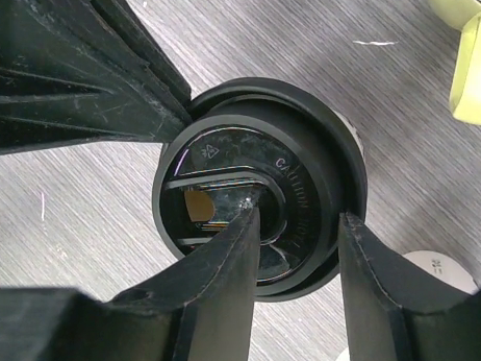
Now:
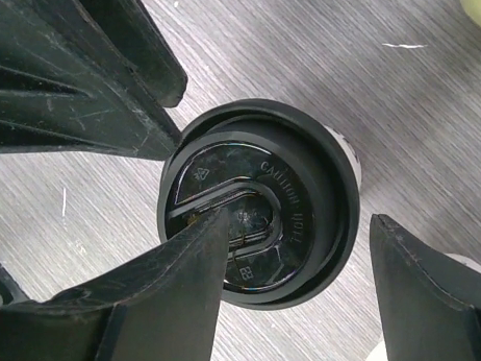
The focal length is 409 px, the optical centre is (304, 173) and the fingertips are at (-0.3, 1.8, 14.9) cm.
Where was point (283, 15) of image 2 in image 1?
[253, 13]
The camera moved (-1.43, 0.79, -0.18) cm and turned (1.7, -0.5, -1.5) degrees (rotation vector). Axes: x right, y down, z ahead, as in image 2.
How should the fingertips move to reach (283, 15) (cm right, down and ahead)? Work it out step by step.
Match in image 1: (253, 13)
Lens distortion: small
Corrected for the turn = (253, 13) rotated by (-1.7, 0.5, 1.5) degrees = (261, 26)
Parallax in x = 261 − 283 = -22 px
Pixels from centre = 261 − 304 = -43 px
Depth = (focal length × move right − pixels from centre × move ahead) ÷ parallax = (409 × (-1.43) − (-43) × (-0.18)) ÷ (-22) = (-584.87 − 7.74) ÷ (-22) = -592.61 ÷ (-22) = 26.9 cm
Right of the camera = (x − centre x) × depth ÷ focal length = (283 − 304) × 26.9 ÷ 409 = -1.4 cm
Down from the camera = (y − centre y) × depth ÷ focal length = (15 − 173) × 26.9 ÷ 409 = -10.4 cm
From the fingertips = (right, down, depth) − fingertips = (-1.4, -10.4, 26.9) − (-0.3, 1.8, 14.9) = (-1.1, -12.2, 12.0) cm
Would the fingertips close on that exact spot? no
